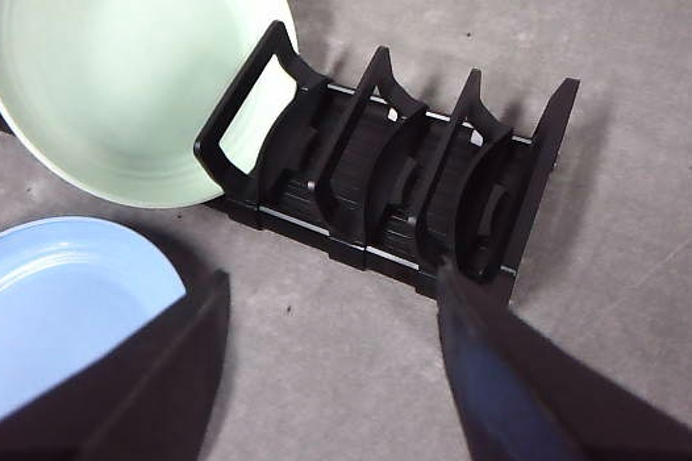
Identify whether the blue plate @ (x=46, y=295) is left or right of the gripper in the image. left
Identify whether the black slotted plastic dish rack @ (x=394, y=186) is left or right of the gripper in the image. right
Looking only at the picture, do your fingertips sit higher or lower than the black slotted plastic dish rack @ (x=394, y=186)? lower
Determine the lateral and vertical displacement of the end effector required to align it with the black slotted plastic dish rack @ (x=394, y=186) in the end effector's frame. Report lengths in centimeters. right by 3.9, down by 8.6
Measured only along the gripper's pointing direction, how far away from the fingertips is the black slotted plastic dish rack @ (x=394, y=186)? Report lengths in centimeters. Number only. 23.2
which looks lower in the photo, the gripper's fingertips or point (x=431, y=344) point (x=431, y=344)
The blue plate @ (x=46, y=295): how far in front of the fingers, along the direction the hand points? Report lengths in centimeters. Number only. 21.3
